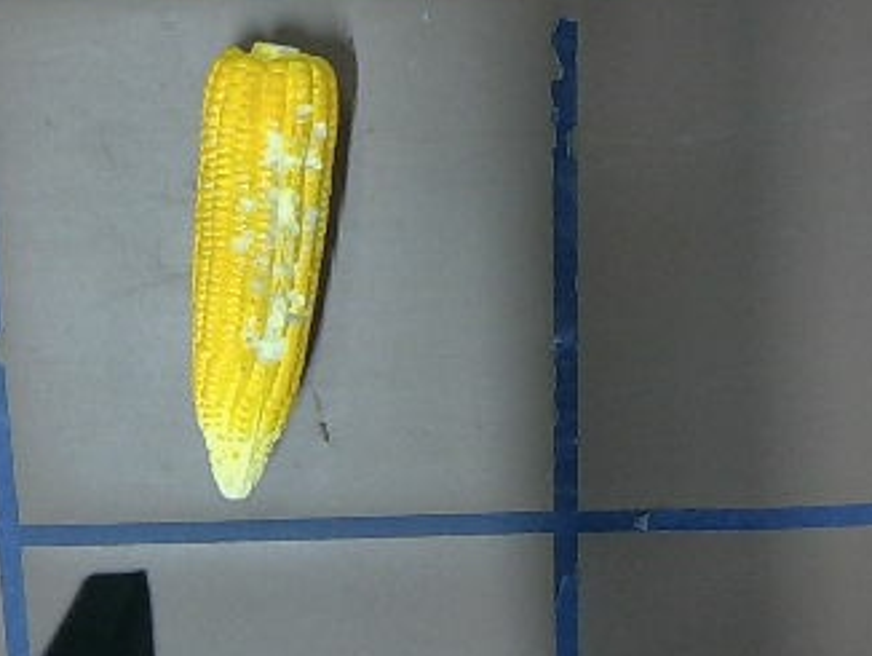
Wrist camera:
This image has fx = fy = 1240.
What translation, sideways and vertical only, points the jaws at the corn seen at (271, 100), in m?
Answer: Left: 0.071 metres / up: 0.043 metres
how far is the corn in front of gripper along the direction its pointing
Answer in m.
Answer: 0.304 metres
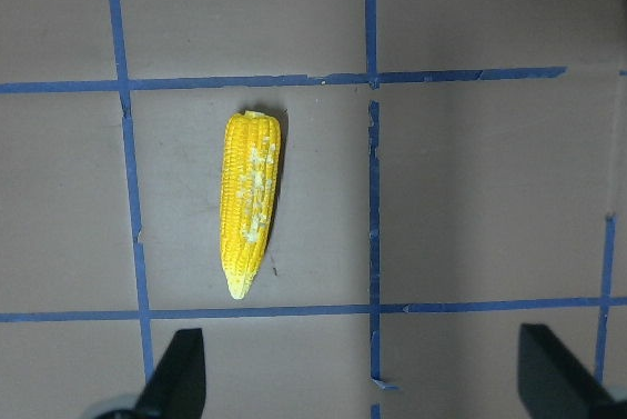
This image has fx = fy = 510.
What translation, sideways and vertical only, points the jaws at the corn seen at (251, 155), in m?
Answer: Left: 0.074 metres / up: 0.022 metres
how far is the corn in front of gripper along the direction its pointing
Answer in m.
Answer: 0.308 metres
